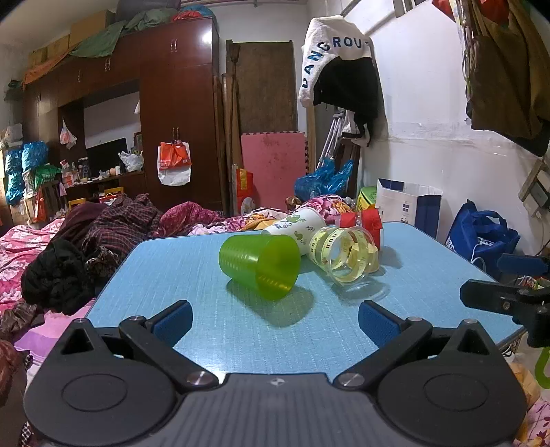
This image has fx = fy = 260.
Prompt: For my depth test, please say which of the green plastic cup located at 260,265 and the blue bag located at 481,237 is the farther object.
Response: blue bag

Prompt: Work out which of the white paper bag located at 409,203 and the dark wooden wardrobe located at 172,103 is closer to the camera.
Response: white paper bag

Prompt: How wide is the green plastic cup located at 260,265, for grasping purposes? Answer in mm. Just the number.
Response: 65

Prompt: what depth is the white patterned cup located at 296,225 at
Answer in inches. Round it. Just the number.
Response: 13

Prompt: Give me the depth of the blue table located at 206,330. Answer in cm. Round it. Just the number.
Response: 23

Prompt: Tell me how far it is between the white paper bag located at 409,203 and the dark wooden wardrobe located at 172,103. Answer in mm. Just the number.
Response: 2209

